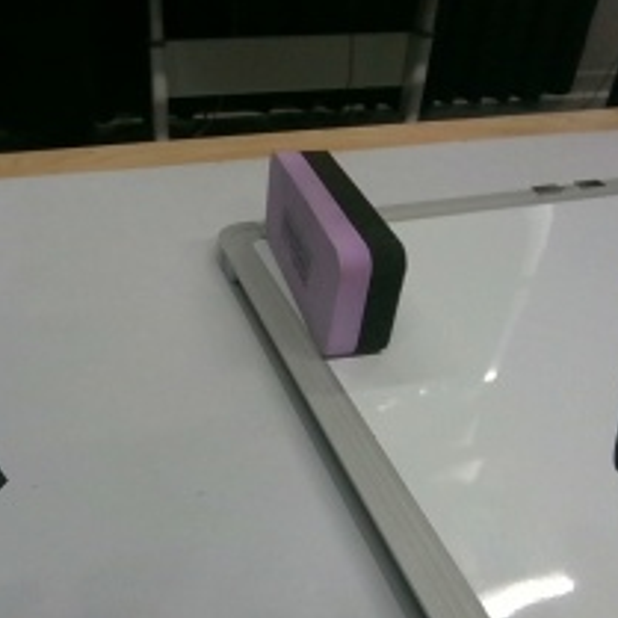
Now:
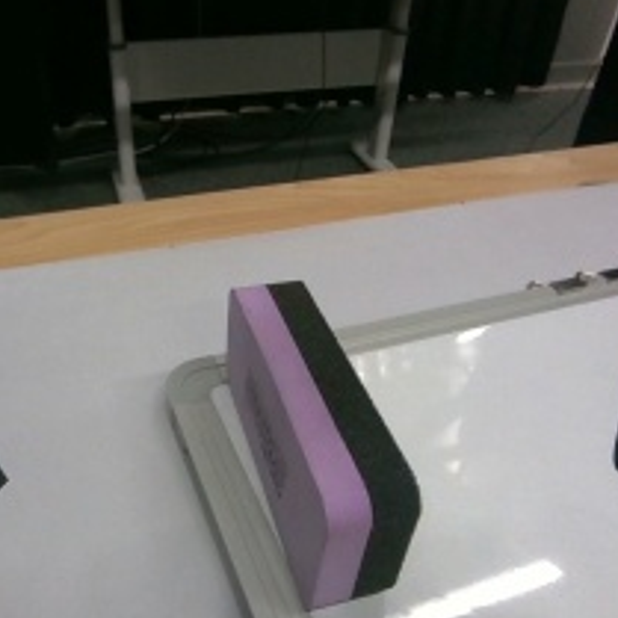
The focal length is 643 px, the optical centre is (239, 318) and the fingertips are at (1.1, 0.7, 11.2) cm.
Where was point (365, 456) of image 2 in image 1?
[368, 234]
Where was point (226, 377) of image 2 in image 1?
[265, 227]
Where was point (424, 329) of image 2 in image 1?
[424, 212]
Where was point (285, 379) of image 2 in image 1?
[312, 197]
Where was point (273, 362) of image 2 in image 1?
[304, 189]
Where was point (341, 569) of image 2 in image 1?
[348, 309]
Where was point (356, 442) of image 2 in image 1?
[362, 227]
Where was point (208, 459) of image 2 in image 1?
[251, 279]
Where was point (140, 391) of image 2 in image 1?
[196, 250]
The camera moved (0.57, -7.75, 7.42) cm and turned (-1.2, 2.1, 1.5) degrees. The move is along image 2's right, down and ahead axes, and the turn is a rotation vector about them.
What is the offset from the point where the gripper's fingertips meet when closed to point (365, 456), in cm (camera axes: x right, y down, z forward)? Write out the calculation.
In image 1: (368, 234)
Lens distortion: small
Without the rotation = (368, 234) rotated by (1.2, -2.1, -1.5) degrees = (342, 218)
Disparity in y = 218 - 456 = -238 px
Pixels from centre = 218 - 318 = -100 px
Depth = (focal length × move down - pixels from centre × move ahead) / disparity = (643 × (-7.75) - (-100) × 7.42) / (-238) = (-4983.25 - (-742)) / (-238) = -4241.25 / (-238) = 17.8 cm
Right of the camera = (x - centre x) × depth / focal length = (365 - 239) × 17.8 / 643 = 3.5 cm
Down from the camera = (y - centre y) × depth / focal length = (456 - 318) × 17.8 / 643 = 3.8 cm
Offset = (right, down, depth) - fingertips = (3.5, 3.8, 17.8) - (1.1, 0.7, 11.2) = (2.4, 3.1, 6.6) cm
Would the fingertips close on that exact spot? no
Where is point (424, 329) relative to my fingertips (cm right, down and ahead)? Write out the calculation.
In image 1: (424, 212)
Lens distortion: small
Without the rotation = (424, 212) rotated by (1.2, -2.1, -1.5) degrees = (396, 195)
Disparity in y = 195 - 329 = -134 px
Pixels from centre = 195 - 318 = -123 px
Depth = (focal length × move down - pixels from centre × move ahead) / disparity = (643 × (-7.75) - (-123) × 7.42) / (-134) = (-4983.25 - (-912.66)) / (-134) = -4070.59 / (-134) = 30.4 cm
Right of the camera = (x - centre x) × depth / focal length = (424 - 239) × 30.4 / 643 = 8.7 cm
Down from the camera = (y - centre y) × depth / focal length = (329 - 318) × 30.4 / 643 = 0.5 cm
Offset = (right, down, depth) - fingertips = (8.7, 0.5, 30.4) - (1.1, 0.7, 11.2) = (7.6, -0.2, 19.2) cm
Would the fingertips close on that exact spot? no
